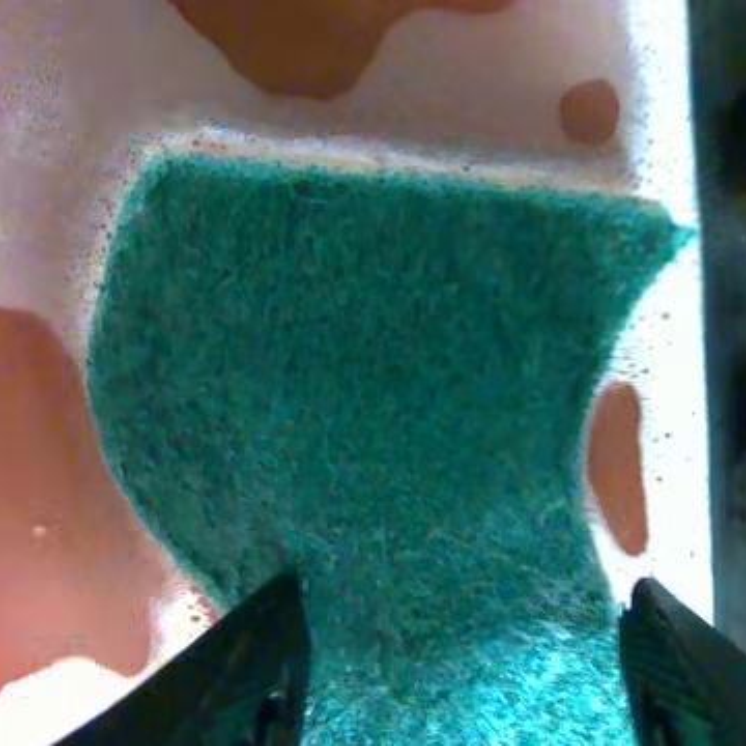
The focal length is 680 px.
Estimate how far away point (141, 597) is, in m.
0.101
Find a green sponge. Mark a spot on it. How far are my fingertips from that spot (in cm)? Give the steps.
Where the fingertips would meet: pixel (458, 613), depth ≈ 9.5 cm
Green sponge: pixel (357, 324), depth ≈ 9.1 cm
Forward = object depth − fingertip depth = 9.1 − 9.5 = -0.4 cm
Right of the fingertips ≈ -1.3 cm
Down from the fingertips ≈ -4.1 cm
Total distance = √(forward² + right² + down²) = √((-0.4)² + (-1.3)² + (-4.1)²) = 4.3 cm
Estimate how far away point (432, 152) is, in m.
0.096
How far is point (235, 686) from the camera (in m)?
0.068
